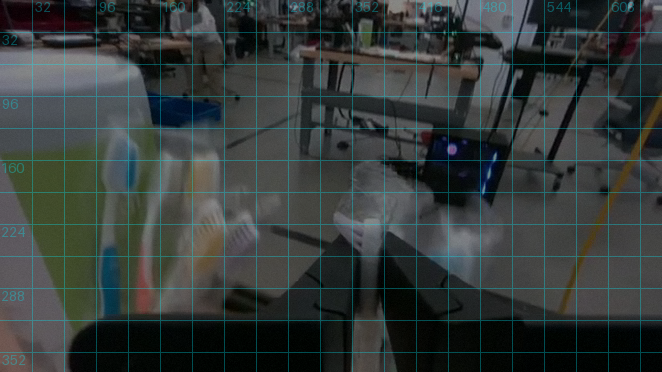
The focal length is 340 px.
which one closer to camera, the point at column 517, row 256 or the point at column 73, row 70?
point at column 73, row 70
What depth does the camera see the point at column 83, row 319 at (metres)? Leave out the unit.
0.21
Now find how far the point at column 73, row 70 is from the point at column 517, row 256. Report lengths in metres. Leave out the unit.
2.07
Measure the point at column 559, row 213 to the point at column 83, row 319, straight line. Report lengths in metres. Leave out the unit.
2.72
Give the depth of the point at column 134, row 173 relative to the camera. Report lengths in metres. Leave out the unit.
0.18
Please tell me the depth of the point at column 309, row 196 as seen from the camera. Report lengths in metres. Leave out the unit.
2.21
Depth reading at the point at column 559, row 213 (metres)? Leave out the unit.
2.31
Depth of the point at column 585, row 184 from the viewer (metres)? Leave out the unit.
2.75
